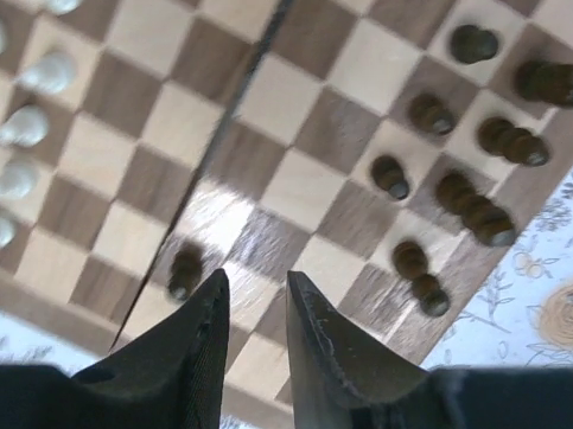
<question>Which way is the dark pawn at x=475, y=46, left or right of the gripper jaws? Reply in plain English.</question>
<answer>right</answer>
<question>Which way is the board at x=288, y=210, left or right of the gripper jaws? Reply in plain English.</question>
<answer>right</answer>
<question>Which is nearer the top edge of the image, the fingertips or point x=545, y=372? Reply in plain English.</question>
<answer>The fingertips are nearer the top of the image than point x=545, y=372.</answer>
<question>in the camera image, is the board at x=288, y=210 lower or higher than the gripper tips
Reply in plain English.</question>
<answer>The board at x=288, y=210 is higher in the camera image.</answer>
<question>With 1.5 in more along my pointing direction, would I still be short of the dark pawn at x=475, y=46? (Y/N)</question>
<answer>Y</answer>
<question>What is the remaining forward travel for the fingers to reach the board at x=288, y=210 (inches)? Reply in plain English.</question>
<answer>Approx. 3 in.</answer>
